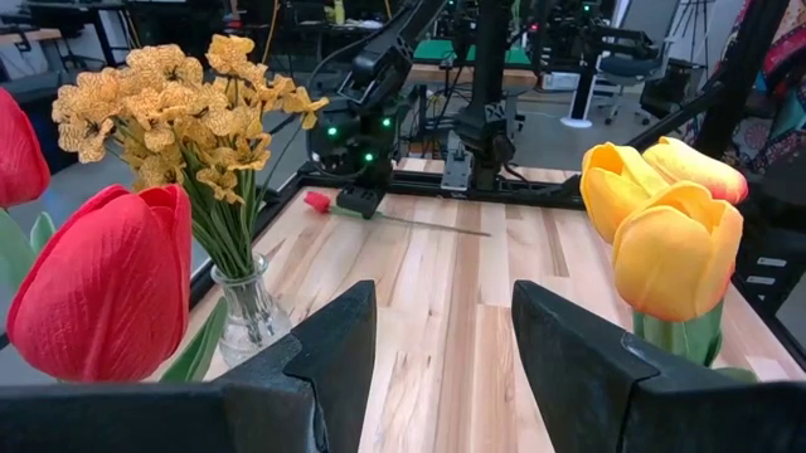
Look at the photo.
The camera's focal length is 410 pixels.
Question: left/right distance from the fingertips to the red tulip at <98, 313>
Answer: It comes to 7.1 centimetres to the left.

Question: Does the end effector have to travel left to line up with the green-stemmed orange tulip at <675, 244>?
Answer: No

